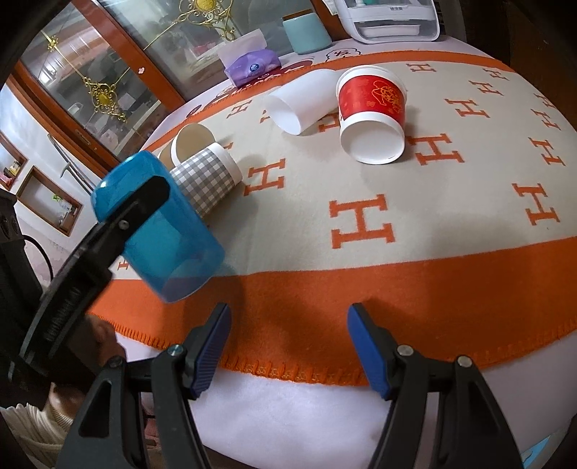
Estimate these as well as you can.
How far does the blanket at <360, 274> sit from the surface at <448, 143>, in centimetres? Answer: Best guess: 15.8 cm.
From this vantage point, how far off is the blanket at <360, 274>, in centimetres? Answer: The depth is 14.0 cm.
Who's farther from the camera here, the surface at <267, 196> or the tabletop at <288, 407>? Answer: The surface at <267, 196> is more distant.
